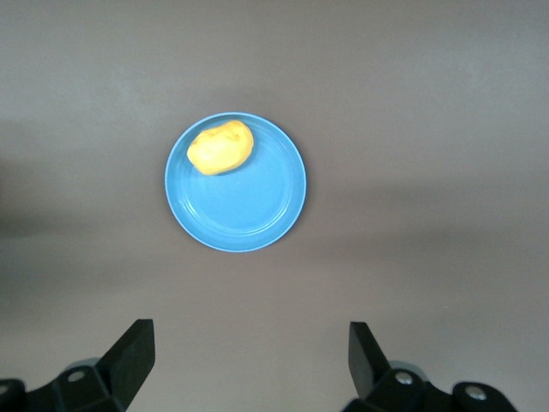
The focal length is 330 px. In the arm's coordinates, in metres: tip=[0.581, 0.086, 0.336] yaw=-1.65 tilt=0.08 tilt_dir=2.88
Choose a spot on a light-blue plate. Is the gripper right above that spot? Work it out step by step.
Light-blue plate: pixel (241, 209)
Where the gripper would land: (270, 204)
Error right in the picture ≈ -0.043 m
Error up in the picture ≈ -0.008 m
Picture right, in the arm's axes = (cos(yaw), sin(yaw)) = (cos(-1.65), sin(-1.65)) = (-0.079, -0.997)
Picture up, in the arm's axes = (-sin(yaw), cos(yaw)) = (0.997, -0.079)
Move = error right × picture right + error up × picture up = -0.043 × (-0.079, -0.997) + (-0.008) × (0.997, -0.079) = (-0.005, 0.044) m
New position = tip + move = (0.581, 0.086) + (-0.005, 0.044) = (0.576, 0.130) m
Length of the move = √((-0.005)² + 0.044²) = 0.044 m
Lined up (within 0.02 m)? 0.044 ≥ 0.02, so no
